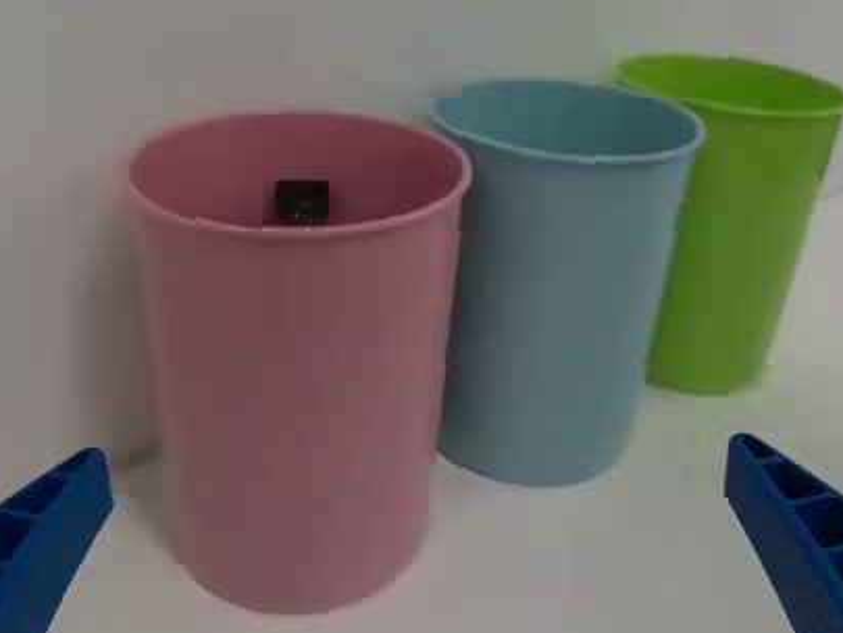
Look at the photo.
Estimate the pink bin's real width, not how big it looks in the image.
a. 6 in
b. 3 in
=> a
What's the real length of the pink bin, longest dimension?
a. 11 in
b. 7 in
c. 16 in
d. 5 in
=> a
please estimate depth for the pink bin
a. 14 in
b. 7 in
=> a
